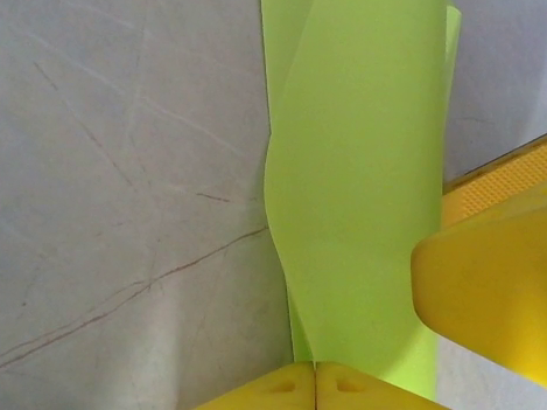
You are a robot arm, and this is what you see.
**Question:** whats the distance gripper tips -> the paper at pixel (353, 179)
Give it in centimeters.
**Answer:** Around 4.5 centimeters, I'd say.

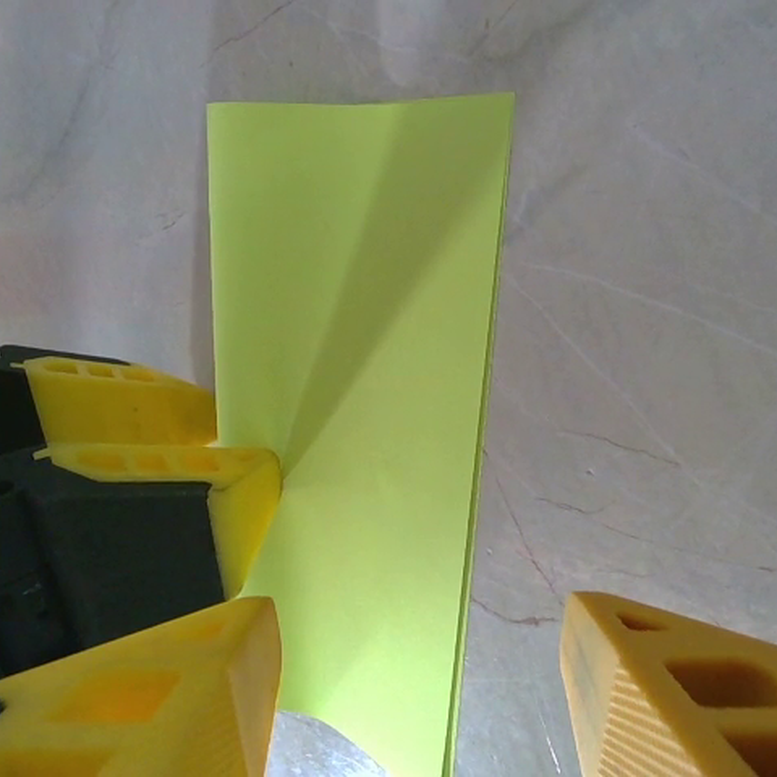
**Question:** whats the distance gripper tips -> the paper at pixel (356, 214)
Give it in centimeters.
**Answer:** Around 10.7 centimeters, I'd say.

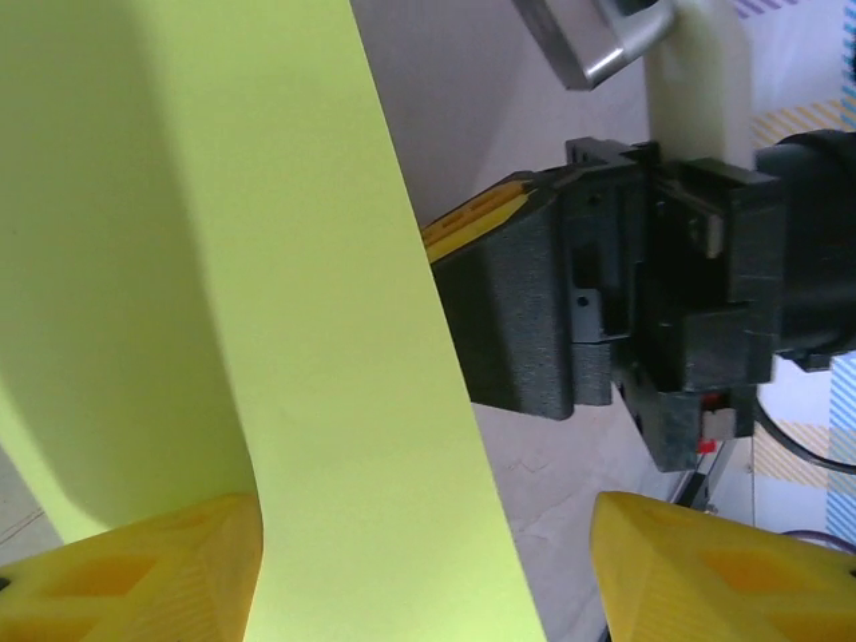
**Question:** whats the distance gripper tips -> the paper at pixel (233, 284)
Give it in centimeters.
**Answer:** Around 5.2 centimeters, I'd say.

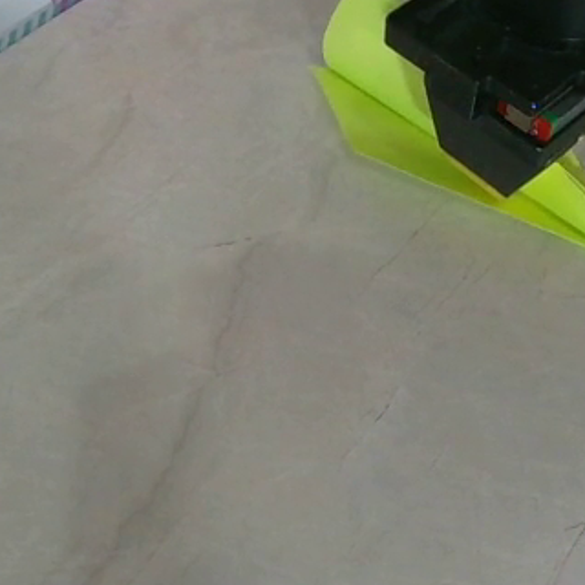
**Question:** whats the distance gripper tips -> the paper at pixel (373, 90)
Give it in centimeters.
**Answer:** Around 29.8 centimeters, I'd say.

